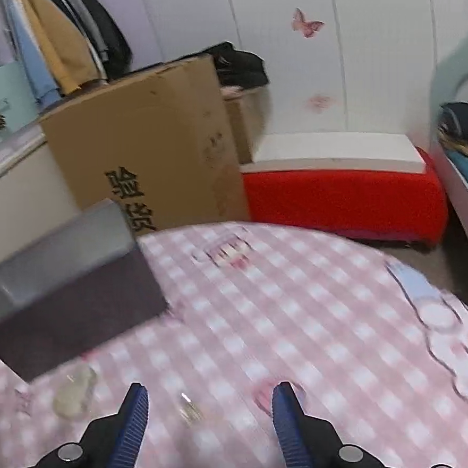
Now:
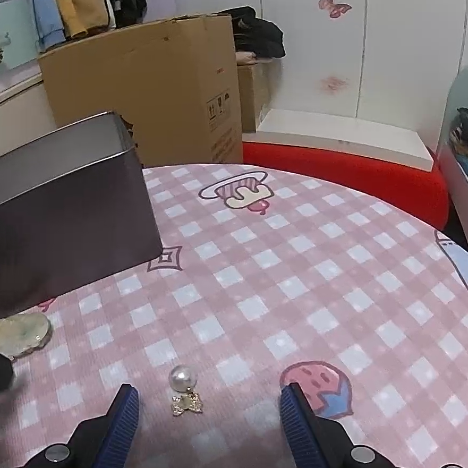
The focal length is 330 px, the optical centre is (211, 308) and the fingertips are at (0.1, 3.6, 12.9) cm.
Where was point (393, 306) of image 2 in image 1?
[341, 329]
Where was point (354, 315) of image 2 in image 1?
[309, 341]
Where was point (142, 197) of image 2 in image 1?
[146, 273]
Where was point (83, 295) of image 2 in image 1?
[113, 345]
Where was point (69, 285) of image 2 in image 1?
[101, 339]
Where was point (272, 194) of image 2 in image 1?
[250, 249]
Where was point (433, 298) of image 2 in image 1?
[376, 317]
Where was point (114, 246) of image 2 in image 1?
[132, 308]
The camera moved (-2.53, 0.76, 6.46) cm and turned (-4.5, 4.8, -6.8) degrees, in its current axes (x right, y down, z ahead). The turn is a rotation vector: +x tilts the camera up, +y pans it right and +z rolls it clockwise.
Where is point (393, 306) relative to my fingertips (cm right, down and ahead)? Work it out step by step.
Match in image 1: (341, 329)
Lens distortion: too large to triangulate
Depth by eye ≈ 15.0 cm
Right of the camera ≈ 9.3 cm
Down from the camera ≈ -0.1 cm
From the fingertips = (right, down, depth) - fingertips = (9.3, -0.1, 15.0) - (0.1, 3.6, 12.9) = (9.2, -3.7, 2.1) cm
Would the fingertips close on that exact spot? no
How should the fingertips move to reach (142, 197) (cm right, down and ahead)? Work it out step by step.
Match in image 1: (146, 273)
Lens distortion: too large to triangulate
Depth by eye ≈ 15.9 cm
Right of the camera ≈ -3.6 cm
Down from the camera ≈ -5.7 cm
From the fingertips = (right, down, depth) - fingertips = (-3.6, -5.7, 15.9) - (0.1, 3.6, 12.9) = (-3.7, -9.3, 3.0) cm
Would the fingertips close on that exact spot? no
